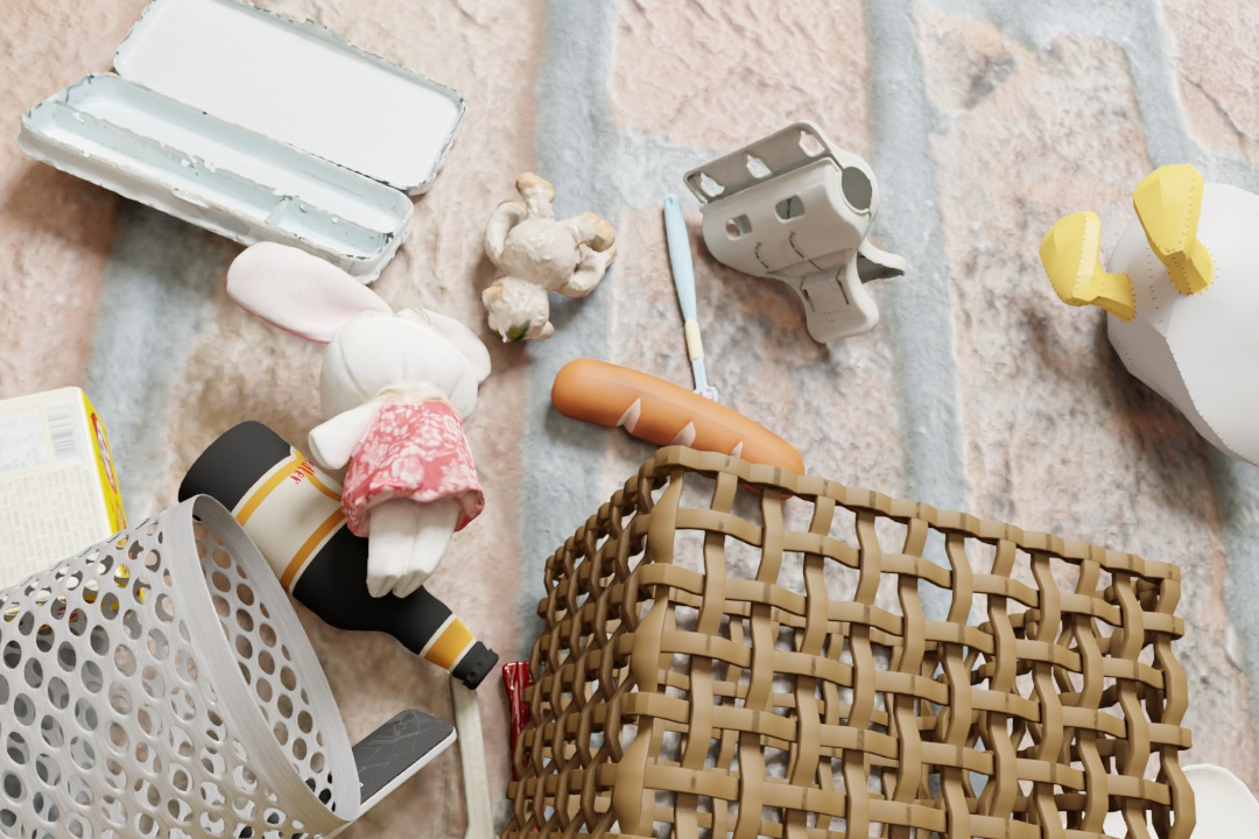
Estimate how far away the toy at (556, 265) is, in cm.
65.6
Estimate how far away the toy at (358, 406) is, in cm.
55.4
